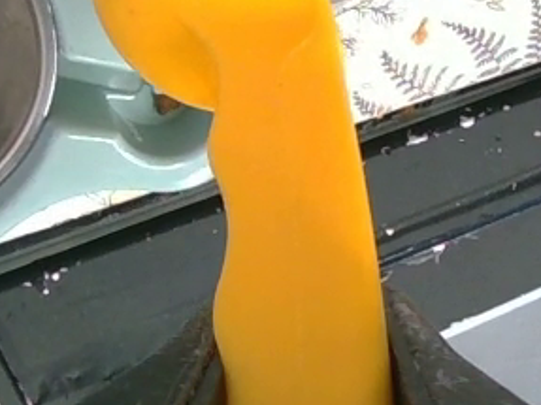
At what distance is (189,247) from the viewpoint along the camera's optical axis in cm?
33.8

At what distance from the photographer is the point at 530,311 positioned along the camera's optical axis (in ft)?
1.452

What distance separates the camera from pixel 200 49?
0.449ft

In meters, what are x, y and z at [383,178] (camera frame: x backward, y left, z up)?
(-0.358, -0.051, 0.011)

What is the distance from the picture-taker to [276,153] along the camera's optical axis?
0.382 feet

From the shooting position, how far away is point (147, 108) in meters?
0.258

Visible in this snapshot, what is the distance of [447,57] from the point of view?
1.113 feet

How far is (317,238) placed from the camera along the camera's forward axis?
0.111 metres

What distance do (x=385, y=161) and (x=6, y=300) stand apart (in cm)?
16.5

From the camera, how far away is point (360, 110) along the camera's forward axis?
336 millimetres

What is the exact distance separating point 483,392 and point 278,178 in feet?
0.137

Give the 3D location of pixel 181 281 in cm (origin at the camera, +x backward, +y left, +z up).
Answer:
(-34.4, 3.6, -3.3)

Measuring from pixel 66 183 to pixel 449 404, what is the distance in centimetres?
17.9

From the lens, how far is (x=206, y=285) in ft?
1.148

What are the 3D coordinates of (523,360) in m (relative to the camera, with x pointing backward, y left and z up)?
(-0.463, -0.148, -0.092)

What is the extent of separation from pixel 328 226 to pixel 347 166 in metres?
0.011
